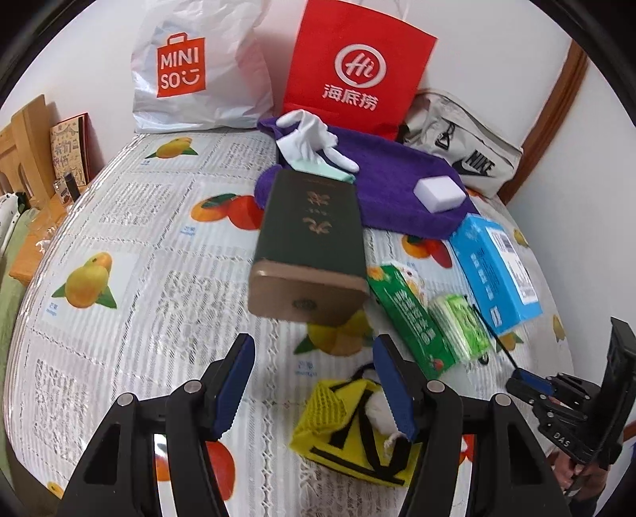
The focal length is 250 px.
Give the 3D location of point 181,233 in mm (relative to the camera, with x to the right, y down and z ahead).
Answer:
(-132, -43, 216)

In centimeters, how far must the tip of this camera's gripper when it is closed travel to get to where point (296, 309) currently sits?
5.1

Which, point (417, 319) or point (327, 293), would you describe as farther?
point (417, 319)

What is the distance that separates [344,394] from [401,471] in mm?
75

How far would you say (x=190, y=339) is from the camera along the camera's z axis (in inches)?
6.54

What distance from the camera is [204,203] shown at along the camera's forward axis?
0.24 m

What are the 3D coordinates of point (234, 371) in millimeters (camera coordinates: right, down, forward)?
(-31, 37, 87)

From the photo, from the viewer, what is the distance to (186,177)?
262mm

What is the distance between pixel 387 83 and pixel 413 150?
0.14 metres

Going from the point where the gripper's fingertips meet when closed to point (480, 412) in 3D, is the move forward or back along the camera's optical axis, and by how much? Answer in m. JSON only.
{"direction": "back", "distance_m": 0.069}

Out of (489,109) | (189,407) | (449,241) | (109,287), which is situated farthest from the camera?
(489,109)

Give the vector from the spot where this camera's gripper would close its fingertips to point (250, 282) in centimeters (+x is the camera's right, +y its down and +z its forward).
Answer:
(-4.0, -3.1, 2.2)

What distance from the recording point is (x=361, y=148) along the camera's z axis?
1.268 feet

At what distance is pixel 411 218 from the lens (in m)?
0.27

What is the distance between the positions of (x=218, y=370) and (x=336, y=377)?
117mm

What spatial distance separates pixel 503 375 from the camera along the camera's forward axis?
0.699 feet

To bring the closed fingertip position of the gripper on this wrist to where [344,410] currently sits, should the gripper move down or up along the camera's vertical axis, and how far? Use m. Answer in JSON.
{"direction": "down", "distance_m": 0.052}

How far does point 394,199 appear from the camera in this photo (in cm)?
33.0

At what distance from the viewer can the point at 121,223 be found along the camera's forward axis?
203 mm

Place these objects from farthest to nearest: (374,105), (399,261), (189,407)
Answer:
(374,105) → (399,261) → (189,407)

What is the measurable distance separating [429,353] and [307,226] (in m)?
0.15

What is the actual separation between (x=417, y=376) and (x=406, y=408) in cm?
1.5

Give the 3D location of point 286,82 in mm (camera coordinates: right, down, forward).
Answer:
(-52, -363, 350)

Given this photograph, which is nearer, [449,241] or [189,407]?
[189,407]

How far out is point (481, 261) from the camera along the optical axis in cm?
25.6

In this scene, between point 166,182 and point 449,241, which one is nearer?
point 166,182

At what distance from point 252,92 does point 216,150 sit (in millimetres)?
116
